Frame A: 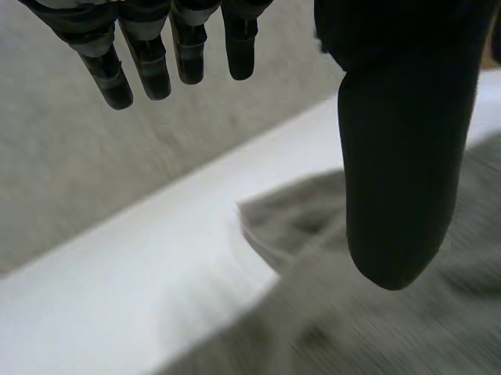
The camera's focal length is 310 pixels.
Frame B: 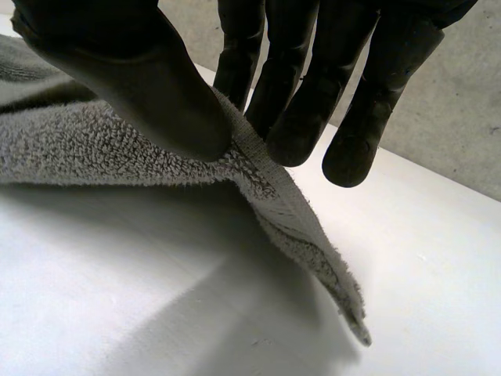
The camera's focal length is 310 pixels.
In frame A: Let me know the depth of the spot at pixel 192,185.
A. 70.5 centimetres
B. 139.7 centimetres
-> A
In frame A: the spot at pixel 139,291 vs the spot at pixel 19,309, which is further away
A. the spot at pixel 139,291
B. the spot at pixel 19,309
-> B
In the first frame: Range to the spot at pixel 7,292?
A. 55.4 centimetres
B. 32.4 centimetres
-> A
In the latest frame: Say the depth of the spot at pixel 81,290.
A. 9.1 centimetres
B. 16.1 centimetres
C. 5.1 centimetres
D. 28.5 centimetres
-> B
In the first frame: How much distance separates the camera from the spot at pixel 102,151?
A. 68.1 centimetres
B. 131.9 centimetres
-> A
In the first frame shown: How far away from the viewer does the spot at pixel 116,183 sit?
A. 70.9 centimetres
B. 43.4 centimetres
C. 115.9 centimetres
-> A
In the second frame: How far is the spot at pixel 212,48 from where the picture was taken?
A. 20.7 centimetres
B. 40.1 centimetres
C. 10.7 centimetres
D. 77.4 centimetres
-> D
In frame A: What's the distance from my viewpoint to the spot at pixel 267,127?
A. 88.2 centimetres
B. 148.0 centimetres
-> A
